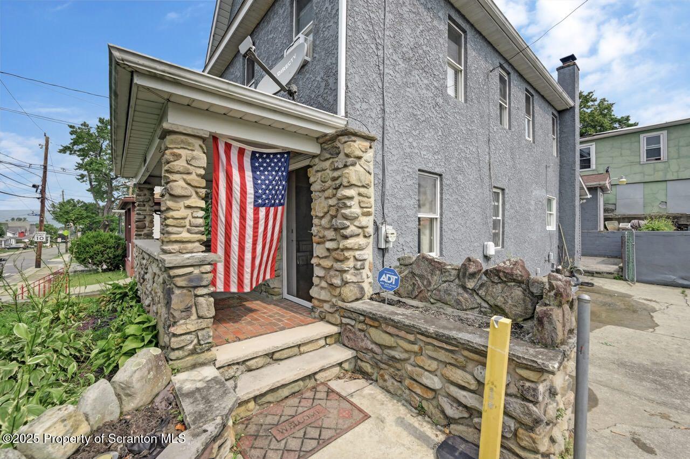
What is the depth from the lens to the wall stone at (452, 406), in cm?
198.2
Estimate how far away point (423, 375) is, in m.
2.12
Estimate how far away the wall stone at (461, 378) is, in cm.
198.0
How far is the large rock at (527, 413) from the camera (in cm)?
168.5
